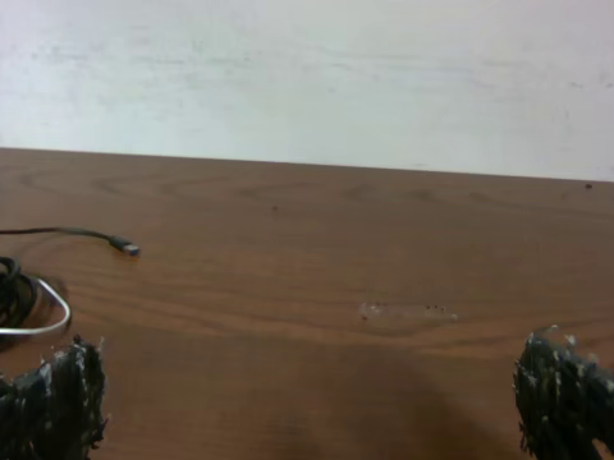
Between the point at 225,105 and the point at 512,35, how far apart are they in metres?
0.377

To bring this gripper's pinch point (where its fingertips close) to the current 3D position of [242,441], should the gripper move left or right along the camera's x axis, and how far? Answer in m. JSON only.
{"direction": "left", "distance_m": 0.038}

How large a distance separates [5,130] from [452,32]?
658mm

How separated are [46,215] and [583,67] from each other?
0.676 meters

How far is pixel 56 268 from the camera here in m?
0.388

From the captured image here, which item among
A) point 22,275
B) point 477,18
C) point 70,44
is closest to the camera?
point 22,275

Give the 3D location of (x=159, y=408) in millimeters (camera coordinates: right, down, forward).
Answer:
(-96, 116, 267)

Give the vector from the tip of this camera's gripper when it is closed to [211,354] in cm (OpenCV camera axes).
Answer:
(-6.9, 5.8, 21.2)

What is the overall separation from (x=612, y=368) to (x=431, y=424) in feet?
0.505

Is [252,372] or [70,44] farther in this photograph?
[70,44]

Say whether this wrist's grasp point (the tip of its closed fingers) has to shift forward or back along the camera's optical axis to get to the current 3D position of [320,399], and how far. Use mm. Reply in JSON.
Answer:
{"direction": "forward", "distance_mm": 183}

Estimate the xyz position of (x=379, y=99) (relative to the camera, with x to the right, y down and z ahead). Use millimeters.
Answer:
(97, -175, 555)

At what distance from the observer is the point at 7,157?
60.4 centimetres

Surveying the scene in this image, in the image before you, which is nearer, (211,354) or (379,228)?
(211,354)

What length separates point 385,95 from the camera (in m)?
0.553

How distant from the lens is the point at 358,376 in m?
0.295

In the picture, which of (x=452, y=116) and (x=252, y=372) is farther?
(x=452, y=116)

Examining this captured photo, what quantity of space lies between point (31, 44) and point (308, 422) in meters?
0.608

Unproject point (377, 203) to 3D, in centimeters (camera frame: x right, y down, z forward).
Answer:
(8.8, -3.3, 51.7)

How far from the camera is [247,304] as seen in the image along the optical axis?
354 millimetres

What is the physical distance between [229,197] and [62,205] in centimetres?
19.9

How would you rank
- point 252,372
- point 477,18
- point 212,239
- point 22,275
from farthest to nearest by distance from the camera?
point 477,18
point 212,239
point 22,275
point 252,372

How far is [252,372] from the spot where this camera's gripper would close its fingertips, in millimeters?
213

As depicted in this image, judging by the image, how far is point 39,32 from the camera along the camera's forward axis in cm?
54.6

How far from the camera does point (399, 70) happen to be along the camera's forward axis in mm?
536

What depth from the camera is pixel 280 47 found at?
0.532 metres

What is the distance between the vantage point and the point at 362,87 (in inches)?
21.66
